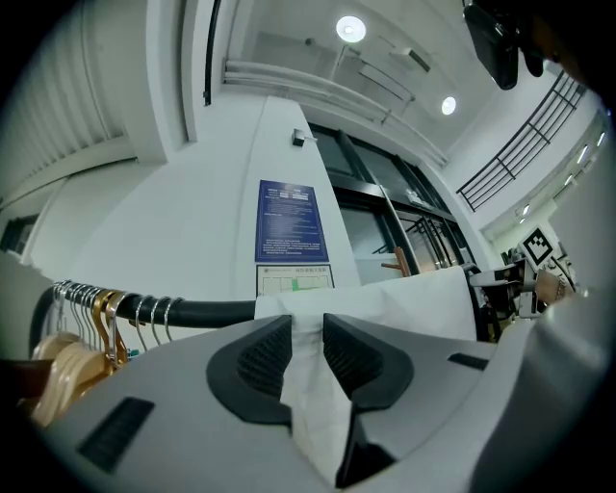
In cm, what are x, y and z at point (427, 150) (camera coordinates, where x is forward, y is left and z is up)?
(313.8, -357.7, 270.4)

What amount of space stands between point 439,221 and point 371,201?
1.786m

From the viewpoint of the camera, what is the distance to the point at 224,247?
51.2 centimetres

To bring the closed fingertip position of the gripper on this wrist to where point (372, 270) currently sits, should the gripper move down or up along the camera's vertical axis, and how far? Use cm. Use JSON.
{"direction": "down", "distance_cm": 18.2}

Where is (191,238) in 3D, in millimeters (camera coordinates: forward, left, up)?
(489, 456, 15)

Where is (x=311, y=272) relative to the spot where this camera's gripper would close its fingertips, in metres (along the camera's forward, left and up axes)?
(0.455, -0.011, -0.064)

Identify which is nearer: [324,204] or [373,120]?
[324,204]

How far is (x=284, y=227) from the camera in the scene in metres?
0.625

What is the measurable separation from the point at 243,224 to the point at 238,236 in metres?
0.058

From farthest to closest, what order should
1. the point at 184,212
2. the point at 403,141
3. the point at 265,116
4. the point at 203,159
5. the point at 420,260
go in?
the point at 403,141, the point at 420,260, the point at 265,116, the point at 203,159, the point at 184,212

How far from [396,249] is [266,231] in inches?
23.07

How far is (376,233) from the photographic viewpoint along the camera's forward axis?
149.7cm

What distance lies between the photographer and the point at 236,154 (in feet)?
2.625

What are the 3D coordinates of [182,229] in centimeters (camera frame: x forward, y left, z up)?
(49.3, 50.9, 5.1)

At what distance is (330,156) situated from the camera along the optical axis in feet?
7.116

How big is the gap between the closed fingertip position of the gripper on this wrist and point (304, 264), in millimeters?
463

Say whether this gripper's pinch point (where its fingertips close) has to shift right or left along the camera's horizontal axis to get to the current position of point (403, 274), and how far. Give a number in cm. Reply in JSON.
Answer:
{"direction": "right", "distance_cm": 42.2}

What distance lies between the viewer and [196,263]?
1.491 feet

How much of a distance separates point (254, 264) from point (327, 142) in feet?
9.242

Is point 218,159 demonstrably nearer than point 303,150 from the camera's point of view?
Yes

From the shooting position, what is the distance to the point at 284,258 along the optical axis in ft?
1.831

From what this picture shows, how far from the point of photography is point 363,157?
2.586 meters

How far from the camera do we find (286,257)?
0.562 metres

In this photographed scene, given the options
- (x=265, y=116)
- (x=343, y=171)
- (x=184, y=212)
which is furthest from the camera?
(x=343, y=171)

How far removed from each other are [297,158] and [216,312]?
1057 mm

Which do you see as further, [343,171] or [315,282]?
[343,171]

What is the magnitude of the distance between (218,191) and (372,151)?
3662 mm
